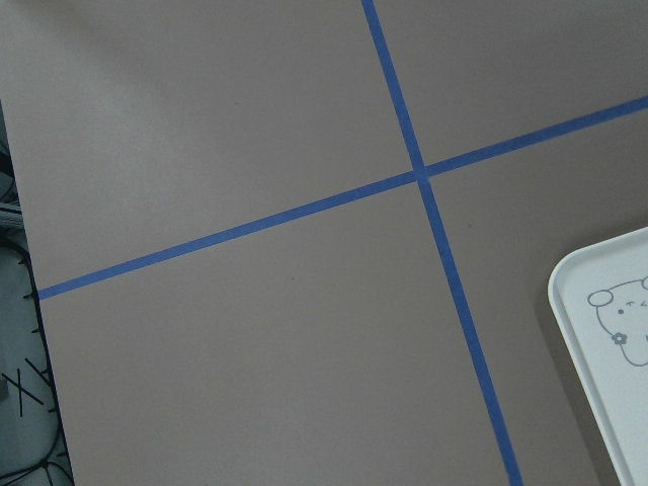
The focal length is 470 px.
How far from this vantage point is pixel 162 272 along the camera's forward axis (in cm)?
44.3

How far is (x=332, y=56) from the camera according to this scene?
42.7 cm

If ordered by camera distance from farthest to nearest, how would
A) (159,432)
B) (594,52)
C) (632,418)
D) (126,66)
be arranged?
(126,66) > (159,432) > (594,52) > (632,418)

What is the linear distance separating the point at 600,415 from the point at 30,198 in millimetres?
554

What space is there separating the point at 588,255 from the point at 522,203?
2.51 inches

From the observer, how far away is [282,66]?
436 mm

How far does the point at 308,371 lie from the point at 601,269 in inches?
9.85

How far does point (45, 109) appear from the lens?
486 millimetres

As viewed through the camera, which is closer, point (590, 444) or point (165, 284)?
point (590, 444)

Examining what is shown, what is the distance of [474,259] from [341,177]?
13.3 centimetres

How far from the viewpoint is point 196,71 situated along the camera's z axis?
1.489ft

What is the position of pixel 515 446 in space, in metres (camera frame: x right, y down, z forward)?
(0.151, 0.158, 0.370)

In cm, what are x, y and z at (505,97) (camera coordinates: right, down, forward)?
(15.1, -12.4, 39.3)

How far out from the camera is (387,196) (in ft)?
1.334

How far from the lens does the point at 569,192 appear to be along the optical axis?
37.7cm

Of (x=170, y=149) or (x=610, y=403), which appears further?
(x=170, y=149)

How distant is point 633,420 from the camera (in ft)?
1.157

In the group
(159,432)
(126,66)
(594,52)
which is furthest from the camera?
(126,66)

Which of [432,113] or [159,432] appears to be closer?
[432,113]

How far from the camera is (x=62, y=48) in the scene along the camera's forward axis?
0.488 metres

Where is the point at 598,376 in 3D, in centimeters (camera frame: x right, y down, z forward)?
(21.0, 10.0, 36.0)

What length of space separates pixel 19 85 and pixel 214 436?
0.414m

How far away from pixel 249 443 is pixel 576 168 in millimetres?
360
